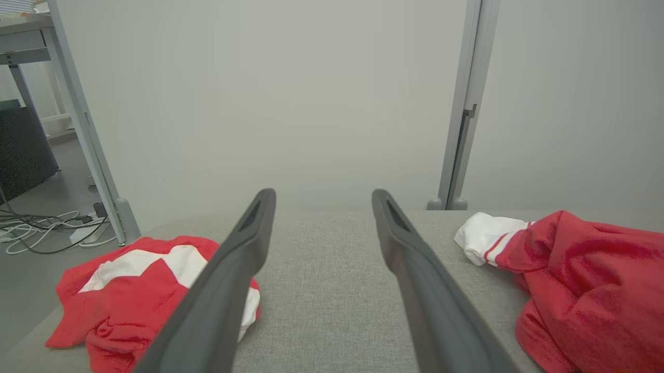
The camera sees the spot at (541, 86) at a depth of 23.3 inches.
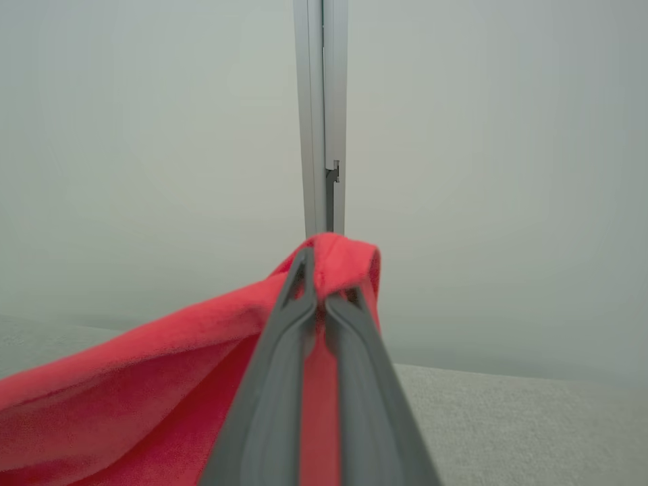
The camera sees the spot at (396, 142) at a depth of 17.9 inches.
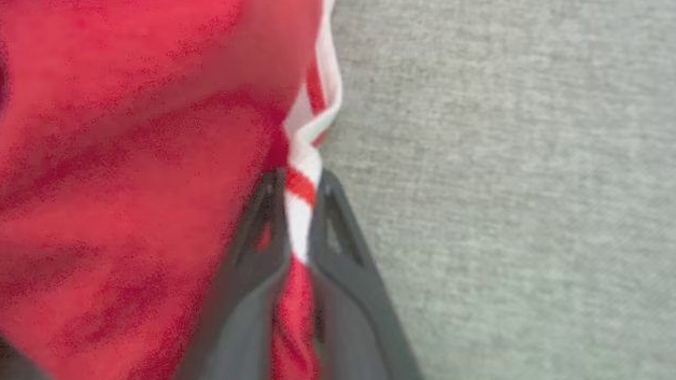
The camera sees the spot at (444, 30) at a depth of 4.8 inches.
